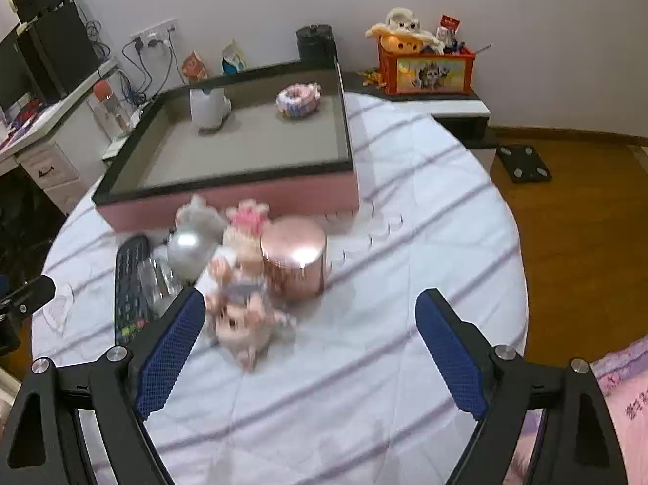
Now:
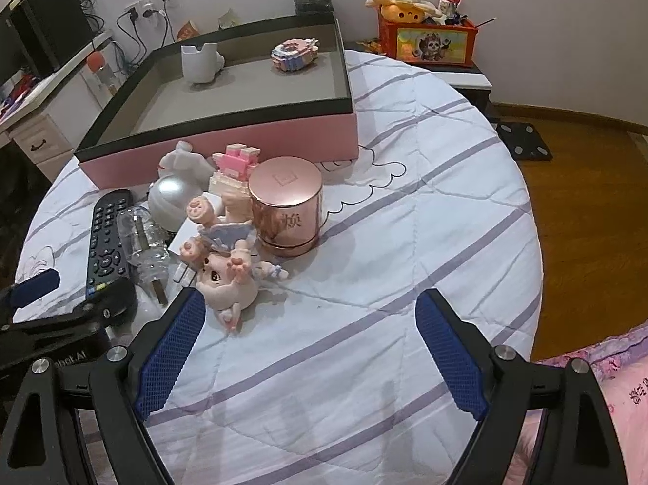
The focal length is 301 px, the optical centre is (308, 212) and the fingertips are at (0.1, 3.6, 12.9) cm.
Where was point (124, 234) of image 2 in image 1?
[144, 283]
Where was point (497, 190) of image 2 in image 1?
[486, 236]
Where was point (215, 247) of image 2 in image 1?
[232, 298]
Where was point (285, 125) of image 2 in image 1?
[291, 182]
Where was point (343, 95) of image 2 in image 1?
[344, 155]
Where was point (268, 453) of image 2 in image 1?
[278, 473]
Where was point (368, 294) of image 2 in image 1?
[366, 337]
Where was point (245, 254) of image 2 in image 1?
[258, 303]
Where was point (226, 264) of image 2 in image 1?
[242, 313]
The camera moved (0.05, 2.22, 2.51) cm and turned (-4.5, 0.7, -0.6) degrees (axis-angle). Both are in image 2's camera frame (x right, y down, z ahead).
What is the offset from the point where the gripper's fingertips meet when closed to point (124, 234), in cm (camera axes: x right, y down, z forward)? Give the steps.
In image 1: (144, 283)
Lens distortion: too large to triangulate
Depth by eye ≈ 19.4 cm
Right of the camera ≈ -13.8 cm
Down from the camera ≈ 1.7 cm
Offset = (right, down, depth) − fingertips = (-13.8, 1.7, 19.4) − (0.1, 3.6, 12.9) = (-13.9, -1.9, 6.5) cm
Would closing now pinch that exact spot? no
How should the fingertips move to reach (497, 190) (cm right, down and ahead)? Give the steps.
In image 1: (486, 236)
Lens distortion: too large to triangulate
Depth by eye ≈ 20.6 cm
Right of the camera ≈ 15.1 cm
Down from the camera ≈ -1.8 cm
Offset = (right, down, depth) − fingertips = (15.1, -1.8, 20.6) − (0.1, 3.6, 12.9) = (15.0, -5.4, 7.7) cm
Would closing now pinch that exact spot? no
